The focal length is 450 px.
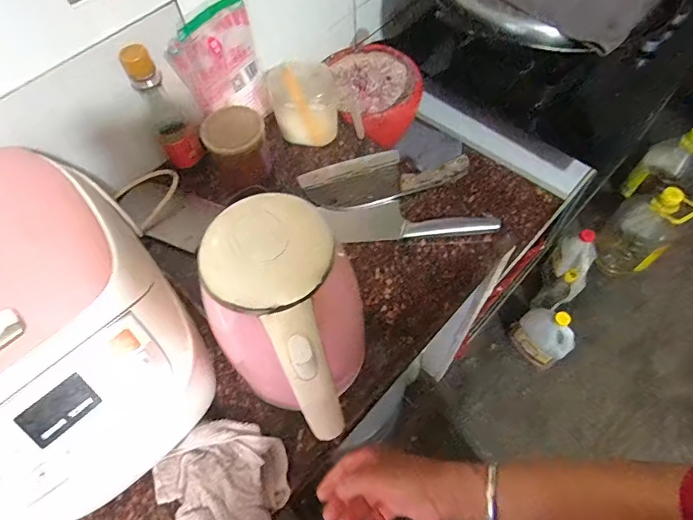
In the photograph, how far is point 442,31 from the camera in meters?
0.768

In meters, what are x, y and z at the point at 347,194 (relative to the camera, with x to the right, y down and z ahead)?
(0.001, -0.095, 0.653)

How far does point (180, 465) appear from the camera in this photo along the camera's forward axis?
483mm

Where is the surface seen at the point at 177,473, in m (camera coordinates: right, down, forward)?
(-0.182, 0.230, 0.483)

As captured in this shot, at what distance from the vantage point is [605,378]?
1.303 meters

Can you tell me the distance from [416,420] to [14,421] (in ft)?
3.521

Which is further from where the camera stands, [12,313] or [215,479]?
[215,479]

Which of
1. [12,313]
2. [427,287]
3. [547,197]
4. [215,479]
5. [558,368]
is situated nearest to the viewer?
[12,313]

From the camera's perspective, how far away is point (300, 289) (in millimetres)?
326

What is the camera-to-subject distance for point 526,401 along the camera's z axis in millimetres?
1239

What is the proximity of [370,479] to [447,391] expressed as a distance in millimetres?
933

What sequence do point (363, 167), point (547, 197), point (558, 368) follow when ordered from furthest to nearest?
point (558, 368), point (547, 197), point (363, 167)

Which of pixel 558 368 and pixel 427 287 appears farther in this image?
pixel 558 368

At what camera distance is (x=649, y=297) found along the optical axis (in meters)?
1.370

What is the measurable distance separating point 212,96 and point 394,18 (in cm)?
46.9

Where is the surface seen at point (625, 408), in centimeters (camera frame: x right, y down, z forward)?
(80.8, 43.0, 130.0)

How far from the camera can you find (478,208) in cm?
83.8

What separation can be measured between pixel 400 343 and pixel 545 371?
85.6cm

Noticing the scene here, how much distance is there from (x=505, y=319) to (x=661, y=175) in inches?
26.31

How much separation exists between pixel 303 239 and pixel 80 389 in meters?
0.224

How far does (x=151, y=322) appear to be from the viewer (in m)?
0.402

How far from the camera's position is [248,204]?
1.189ft

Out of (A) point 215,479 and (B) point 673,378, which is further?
(B) point 673,378
